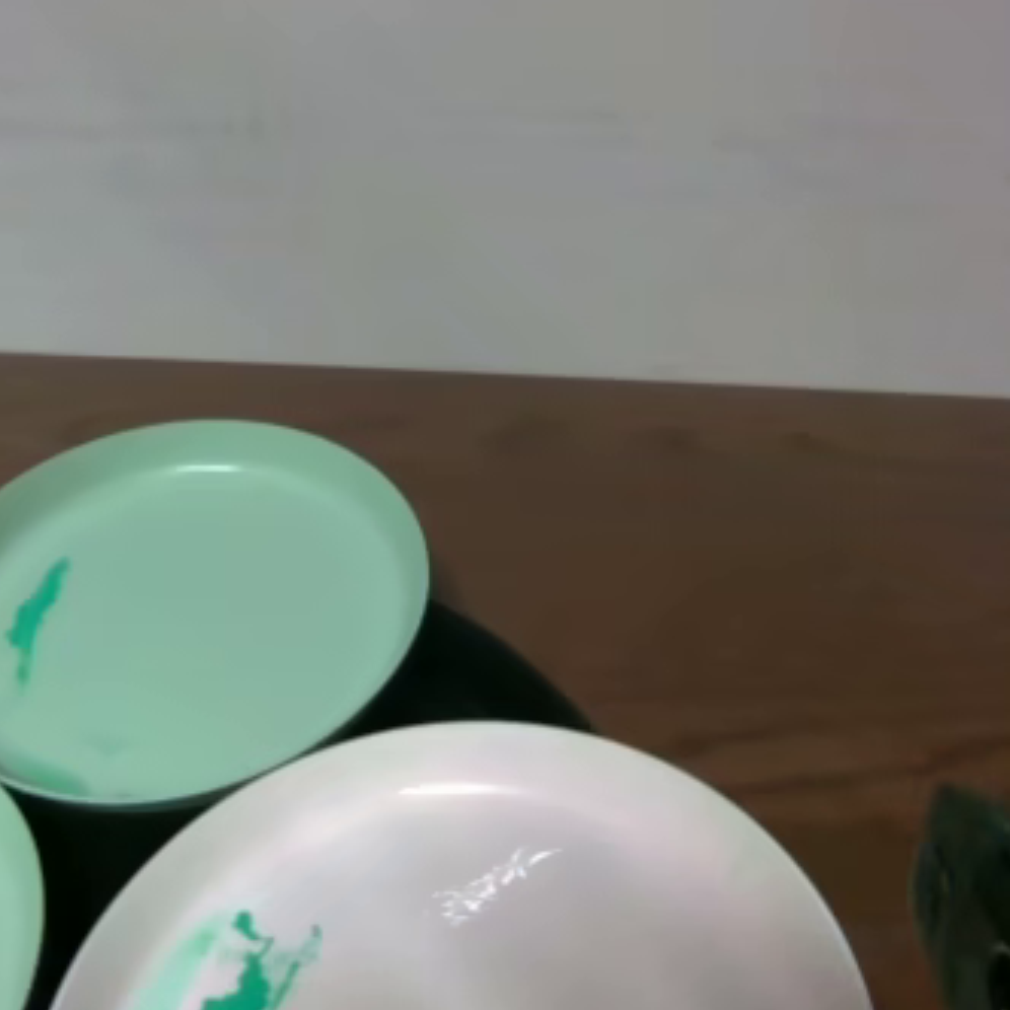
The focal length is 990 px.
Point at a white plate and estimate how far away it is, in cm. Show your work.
Position in the image: (476, 889)
Opposite edges: (123, 892), (813, 892)
Size in the image = 813 - 123 = 690 px
Actual size ≈ 17.6 cm
Depth = focal length × actual size / size in the image = 990 × 17.6 / 690 = 25.3 cm
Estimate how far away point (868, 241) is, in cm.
54.9
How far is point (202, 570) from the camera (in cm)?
38.7
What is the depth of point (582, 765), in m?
0.284
